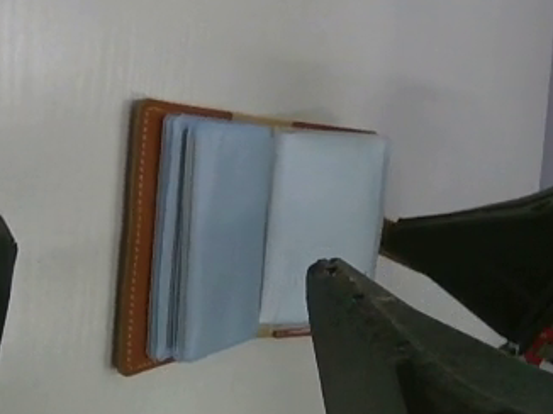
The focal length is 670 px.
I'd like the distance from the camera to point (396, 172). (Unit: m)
0.450 m
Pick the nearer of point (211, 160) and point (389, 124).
Point (211, 160)
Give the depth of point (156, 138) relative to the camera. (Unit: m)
0.247 m
